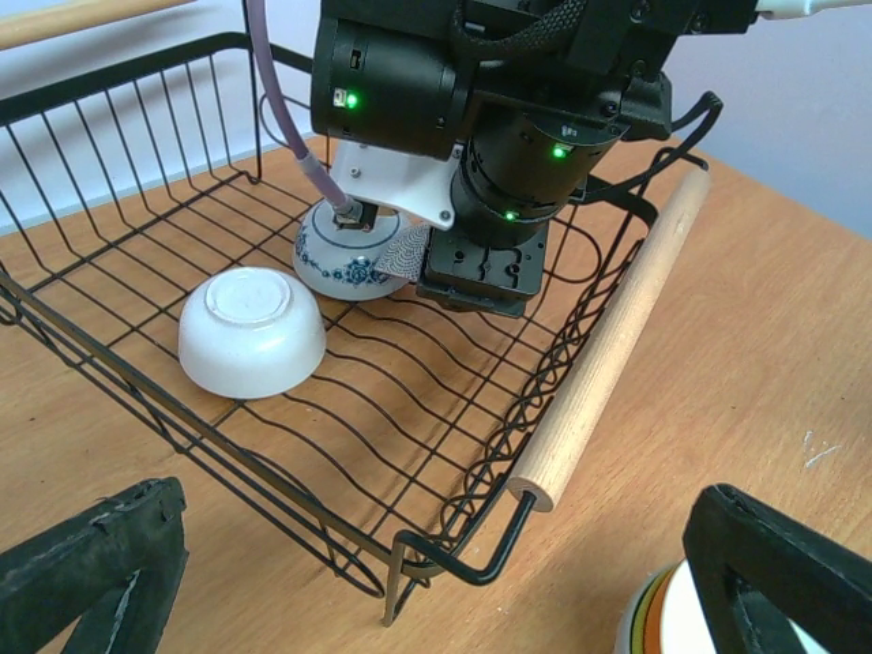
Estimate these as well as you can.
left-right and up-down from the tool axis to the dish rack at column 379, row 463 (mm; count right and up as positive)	[-42, -189]
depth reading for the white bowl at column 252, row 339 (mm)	371
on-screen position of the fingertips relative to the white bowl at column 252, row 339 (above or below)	below
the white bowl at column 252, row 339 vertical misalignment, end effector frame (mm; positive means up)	-100
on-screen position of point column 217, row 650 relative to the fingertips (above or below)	below
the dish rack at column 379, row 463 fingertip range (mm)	302
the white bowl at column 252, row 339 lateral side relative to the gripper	left
